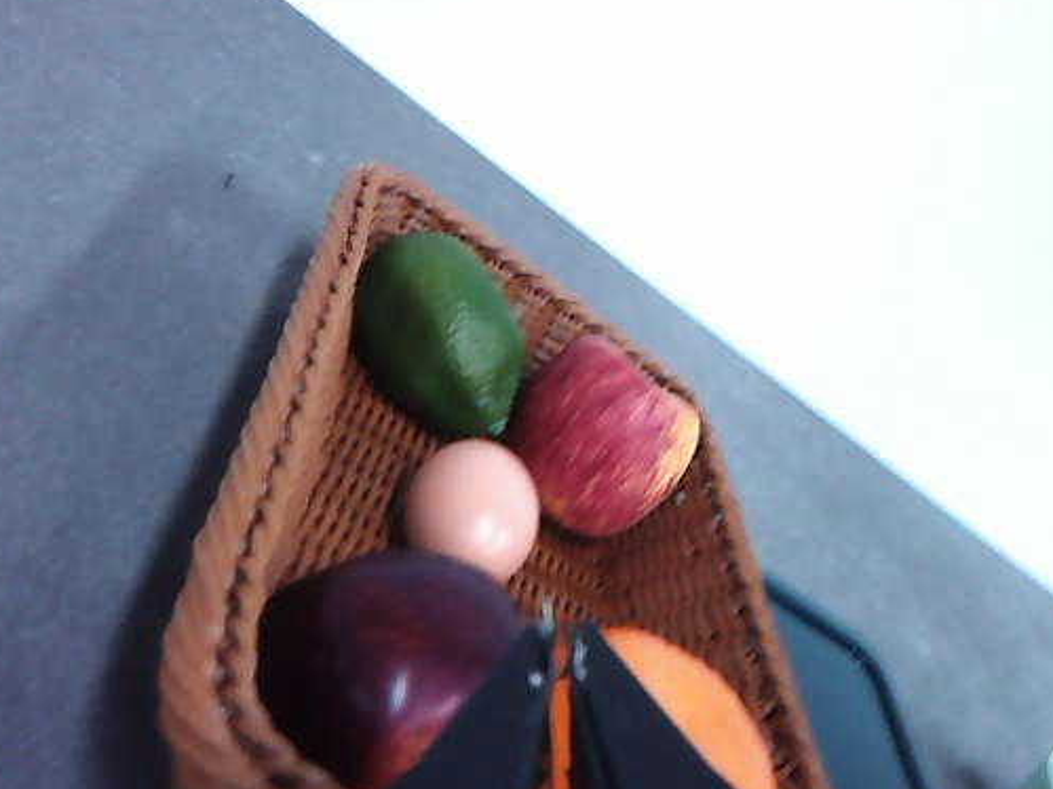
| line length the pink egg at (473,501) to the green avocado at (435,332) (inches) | 3.1 |
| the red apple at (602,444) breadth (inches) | 2.7 |
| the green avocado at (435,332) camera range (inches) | 13.7 |
